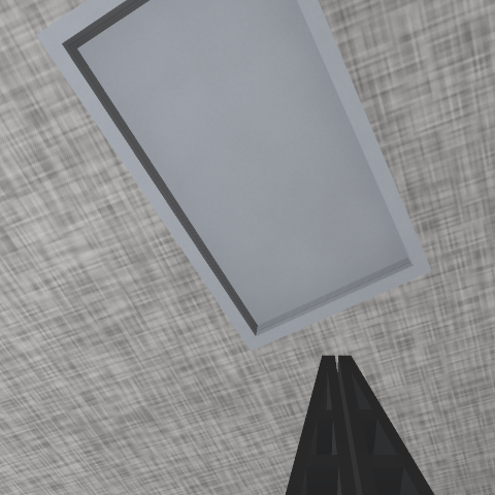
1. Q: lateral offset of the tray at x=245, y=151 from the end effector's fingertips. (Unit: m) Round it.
0.03 m to the left
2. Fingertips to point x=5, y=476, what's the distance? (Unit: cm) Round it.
18 cm
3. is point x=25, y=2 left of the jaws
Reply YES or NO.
YES
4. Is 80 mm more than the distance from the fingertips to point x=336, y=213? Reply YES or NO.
YES
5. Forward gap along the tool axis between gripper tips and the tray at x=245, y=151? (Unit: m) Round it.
0.03 m
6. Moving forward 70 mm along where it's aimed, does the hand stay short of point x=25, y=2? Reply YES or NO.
NO
